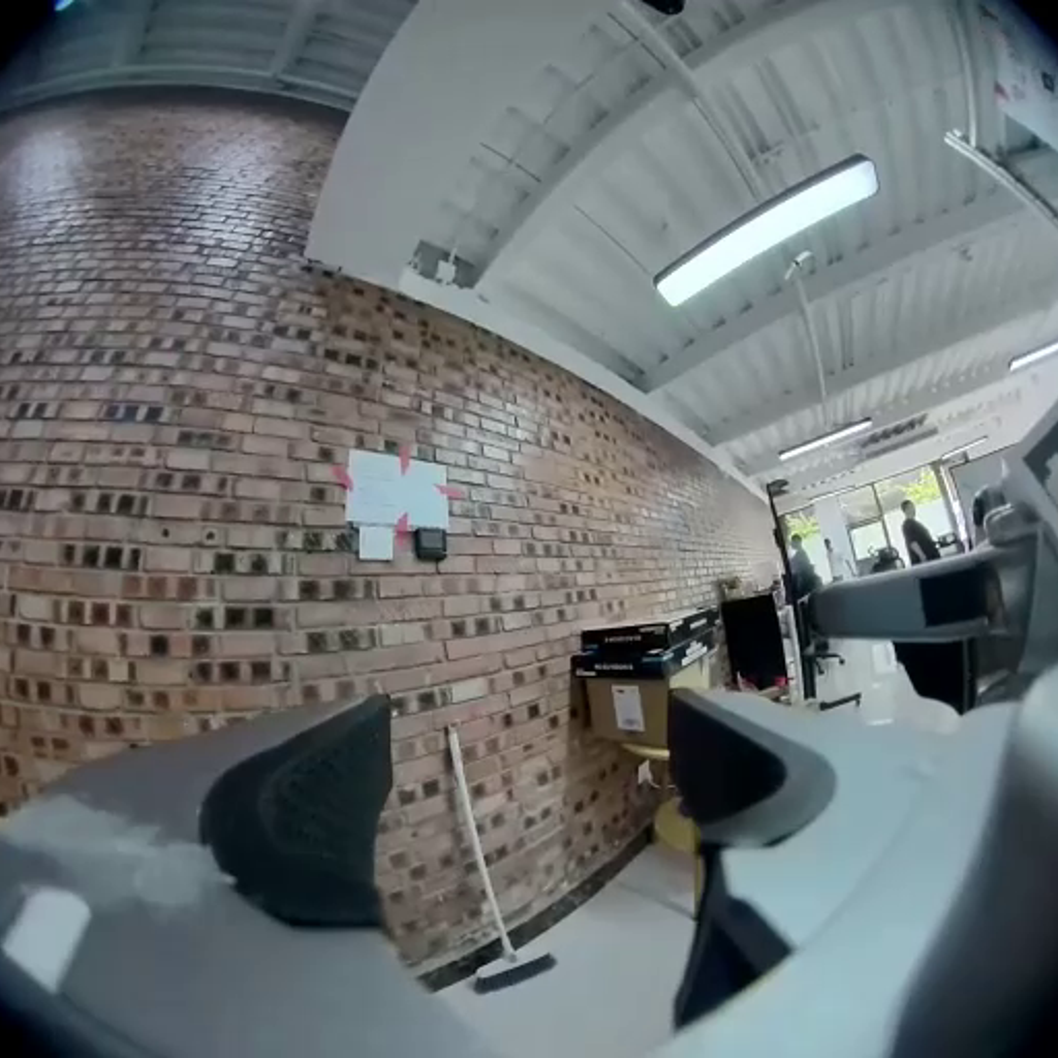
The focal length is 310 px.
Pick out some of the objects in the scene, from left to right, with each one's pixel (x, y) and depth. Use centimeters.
white paper sheet: [377, 542], 77.5 cm
white paper sheet: [383, 490], 82.3 cm
black box: [600, 662], 98.9 cm
cardboard box: [618, 709], 92.9 cm
white paper sheet: [627, 703], 90.7 cm
black box: [662, 633], 88.5 cm
black monitor: [753, 625], 185.3 cm

